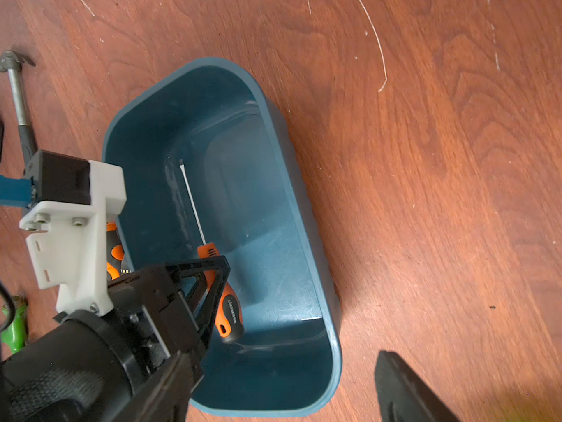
[request] Depth estimate for the spot at pixel (356,262), please.
[reply] Along the camera's viewing axis, the spot at pixel (356,262) is 227 millimetres out.
[request] Out of the spot at pixel (105,374) and the spot at pixel (325,175), which is closer in?
[reply] Of the spot at pixel (105,374) and the spot at pixel (325,175), the shallower in depth is the spot at pixel (105,374).
[request] Quick check: how far is the spot at pixel (105,374) from the spot at pixel (350,54)?
[reply] Measured in 3D, the distance from the spot at pixel (105,374) to the spot at pixel (350,54) is 246 millimetres.
[request] What's the range from the camera to the spot at pixel (132,299)?
[reply] The distance from the camera to the spot at pixel (132,299) comes out to 164 millimetres.
[request] For the log: distance between the spot at pixel (298,381) and the spot at pixel (132,299)?
[reply] The real-world distance between the spot at pixel (298,381) and the spot at pixel (132,299) is approximately 134 millimetres.
